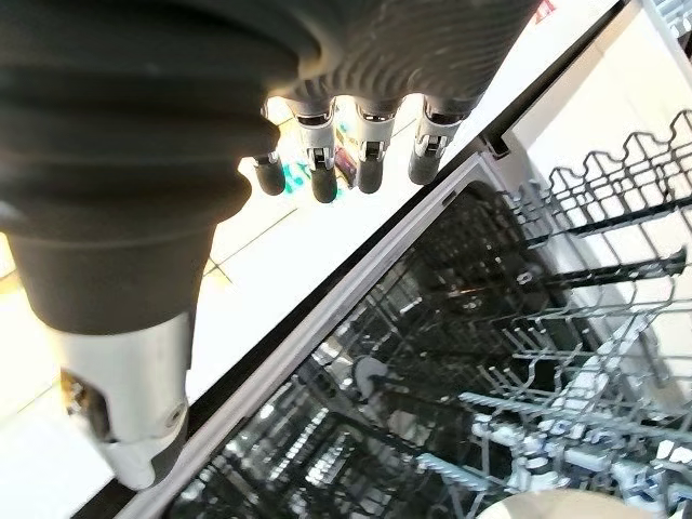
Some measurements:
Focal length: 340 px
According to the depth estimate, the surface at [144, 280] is 6.7 cm from the camera.
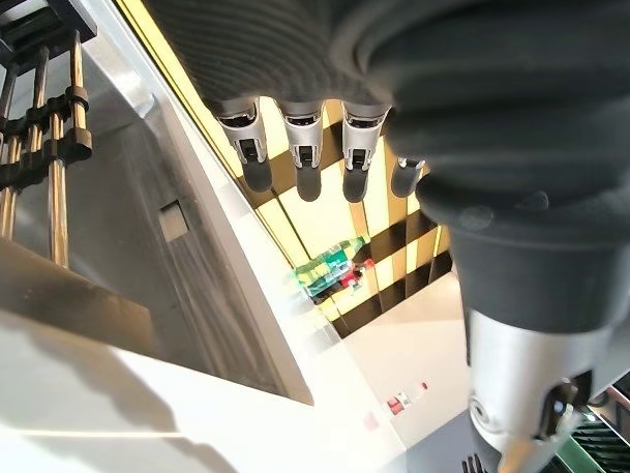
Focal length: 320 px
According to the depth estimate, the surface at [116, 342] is 9.0 cm from the camera.
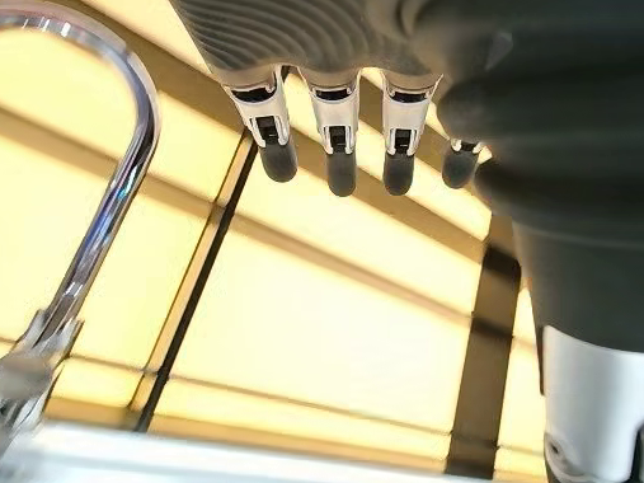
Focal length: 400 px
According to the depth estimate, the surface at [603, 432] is 8.2 cm from the camera.
